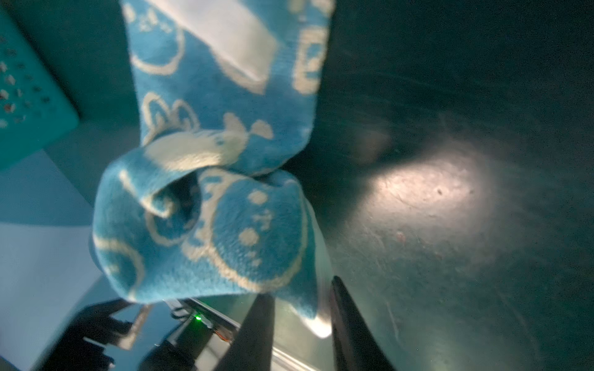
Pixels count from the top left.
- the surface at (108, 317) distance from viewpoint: 226 millimeters
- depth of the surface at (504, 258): 100 millimeters
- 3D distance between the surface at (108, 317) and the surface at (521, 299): 353 millimeters
